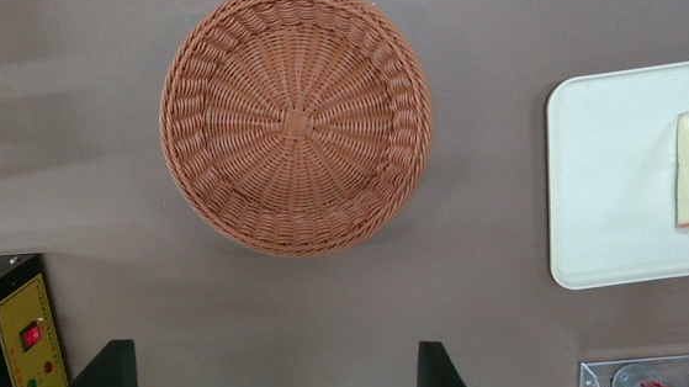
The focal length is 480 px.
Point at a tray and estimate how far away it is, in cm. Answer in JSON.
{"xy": [608, 176], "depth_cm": 57.7}
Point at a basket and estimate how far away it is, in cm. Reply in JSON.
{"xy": [296, 117], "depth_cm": 55.2}
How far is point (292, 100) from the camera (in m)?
0.55
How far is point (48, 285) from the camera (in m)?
0.62
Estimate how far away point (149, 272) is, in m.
0.62
